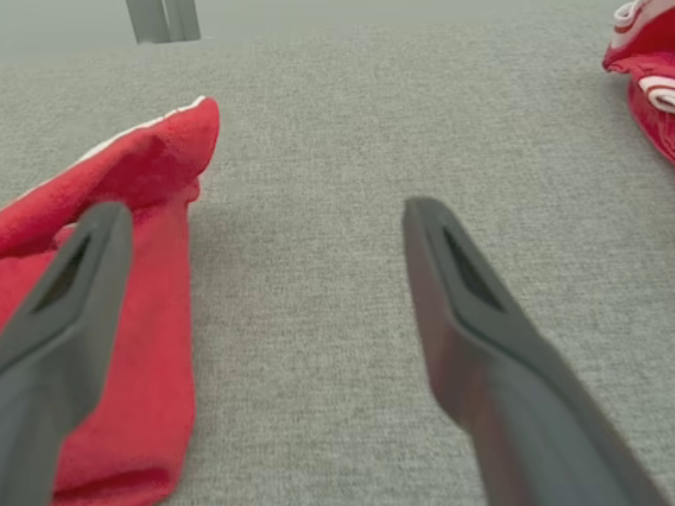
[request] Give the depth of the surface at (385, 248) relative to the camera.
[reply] Looks like 256 mm.
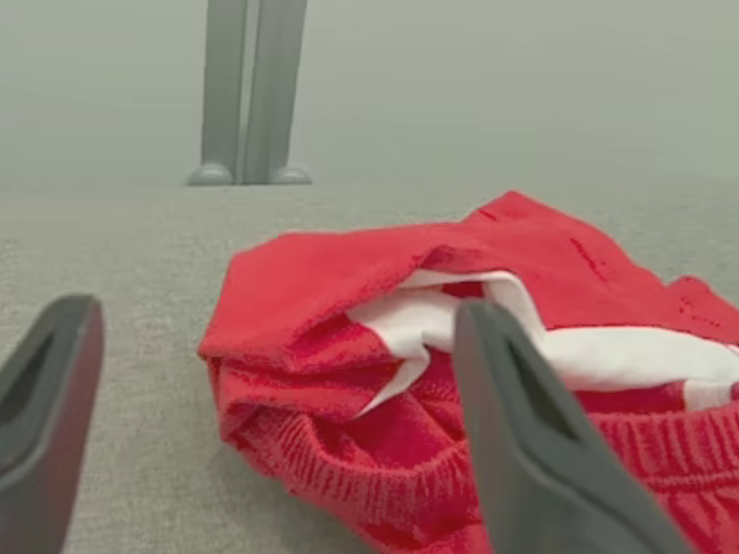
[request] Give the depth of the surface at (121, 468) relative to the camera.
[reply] Looks like 253 mm.
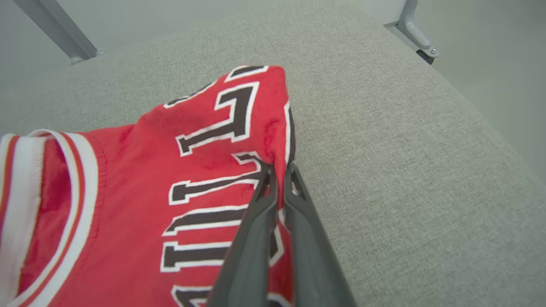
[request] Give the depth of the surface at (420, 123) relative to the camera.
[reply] Looks like 184 mm.
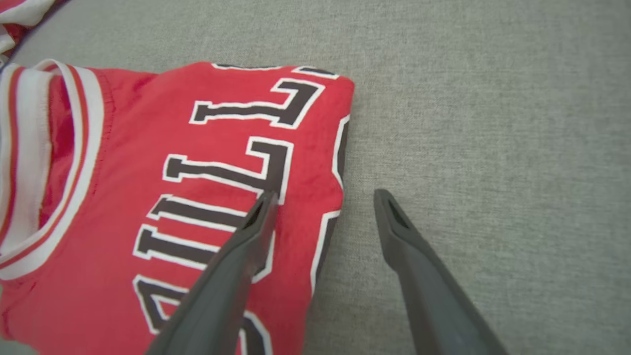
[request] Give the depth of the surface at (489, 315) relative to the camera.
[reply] Looks like 95 mm.
